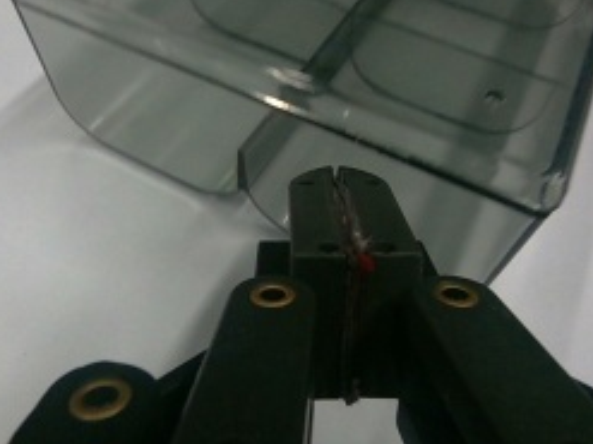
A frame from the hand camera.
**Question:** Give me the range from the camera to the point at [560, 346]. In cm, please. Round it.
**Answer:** about 13 centimetres

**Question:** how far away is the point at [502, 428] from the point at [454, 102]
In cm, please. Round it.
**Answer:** about 13 centimetres

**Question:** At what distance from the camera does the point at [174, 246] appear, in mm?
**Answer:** about 134 millimetres

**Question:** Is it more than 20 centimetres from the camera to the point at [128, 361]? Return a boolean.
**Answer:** false

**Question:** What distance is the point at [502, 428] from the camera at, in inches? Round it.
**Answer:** about 2 inches

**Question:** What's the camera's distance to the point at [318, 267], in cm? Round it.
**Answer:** about 8 centimetres

